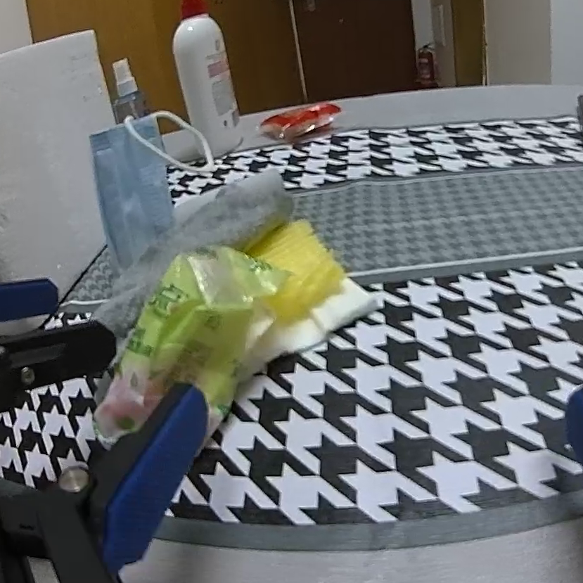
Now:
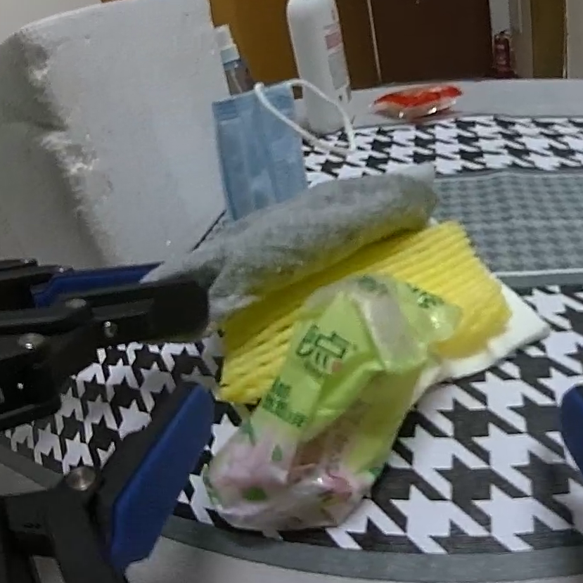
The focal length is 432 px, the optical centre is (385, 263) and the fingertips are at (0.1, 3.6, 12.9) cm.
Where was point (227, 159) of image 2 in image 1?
[103, 186]
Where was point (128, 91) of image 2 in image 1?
[19, 132]
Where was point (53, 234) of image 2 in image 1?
out of view
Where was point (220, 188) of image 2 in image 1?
[98, 212]
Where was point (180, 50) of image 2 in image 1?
[68, 91]
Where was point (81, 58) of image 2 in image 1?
out of view
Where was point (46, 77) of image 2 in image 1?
out of view
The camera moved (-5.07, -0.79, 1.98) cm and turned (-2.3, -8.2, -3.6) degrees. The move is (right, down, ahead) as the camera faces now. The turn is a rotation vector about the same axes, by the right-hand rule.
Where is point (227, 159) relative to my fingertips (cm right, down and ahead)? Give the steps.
Match in image 1: (103, 186)
Lens distortion: too large to triangulate
Depth: about 19.5 cm
Right of the camera: about -7.6 cm
Down from the camera: about -5.1 cm
Offset = (right, down, depth) - fingertips = (-7.6, -5.1, 19.5) - (0.1, 3.6, 12.9) = (-7.7, -8.7, 6.6) cm
Between the fingers? no
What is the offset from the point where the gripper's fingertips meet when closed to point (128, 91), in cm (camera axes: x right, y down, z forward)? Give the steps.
Match in image 1: (19, 132)
Lens distortion: too large to triangulate
Depth: about 18.5 cm
Right of the camera: about -13.6 cm
Down from the camera: about -9.1 cm
Offset = (right, down, depth) - fingertips = (-13.6, -9.1, 18.5) - (0.1, 3.6, 12.9) = (-13.7, -12.7, 5.6) cm
Between the fingers? no
